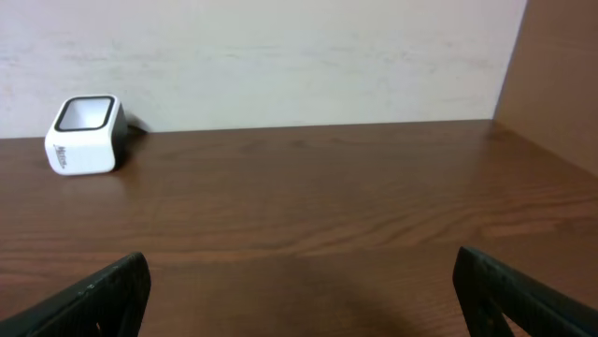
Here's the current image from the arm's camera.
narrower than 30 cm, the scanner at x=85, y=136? Yep
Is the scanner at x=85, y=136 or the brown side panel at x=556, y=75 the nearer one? The scanner
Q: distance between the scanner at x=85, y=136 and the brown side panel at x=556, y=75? 74.6 cm
